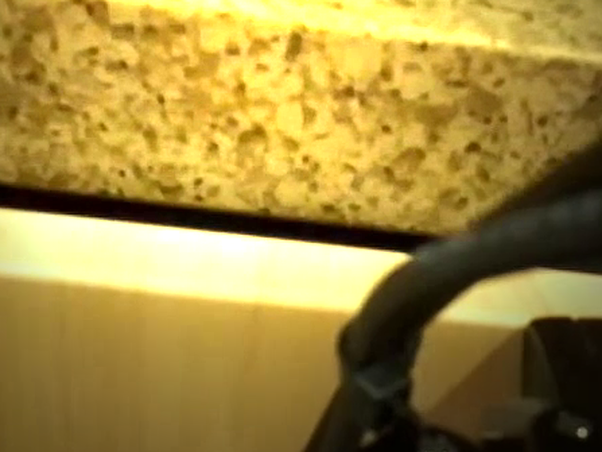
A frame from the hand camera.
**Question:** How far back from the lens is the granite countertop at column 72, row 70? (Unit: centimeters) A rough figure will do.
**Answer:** 18

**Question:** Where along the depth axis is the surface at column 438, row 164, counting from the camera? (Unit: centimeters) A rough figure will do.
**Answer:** 18

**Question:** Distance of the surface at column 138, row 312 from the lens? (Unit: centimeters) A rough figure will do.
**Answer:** 17

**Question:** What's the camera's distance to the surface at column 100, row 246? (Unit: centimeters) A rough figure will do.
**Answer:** 17

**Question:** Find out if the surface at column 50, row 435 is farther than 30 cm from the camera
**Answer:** No

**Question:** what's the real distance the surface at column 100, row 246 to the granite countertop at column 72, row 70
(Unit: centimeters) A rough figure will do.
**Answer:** 3

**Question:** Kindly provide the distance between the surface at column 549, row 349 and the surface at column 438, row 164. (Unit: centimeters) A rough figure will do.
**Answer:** 4

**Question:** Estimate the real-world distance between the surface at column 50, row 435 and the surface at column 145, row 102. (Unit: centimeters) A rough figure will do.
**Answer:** 6

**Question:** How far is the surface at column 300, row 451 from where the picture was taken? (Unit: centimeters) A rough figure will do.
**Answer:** 18

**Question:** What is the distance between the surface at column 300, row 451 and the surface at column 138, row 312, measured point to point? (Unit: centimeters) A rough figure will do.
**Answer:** 4

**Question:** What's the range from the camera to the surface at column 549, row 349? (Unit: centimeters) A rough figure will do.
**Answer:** 15

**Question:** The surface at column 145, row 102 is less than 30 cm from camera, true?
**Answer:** Yes

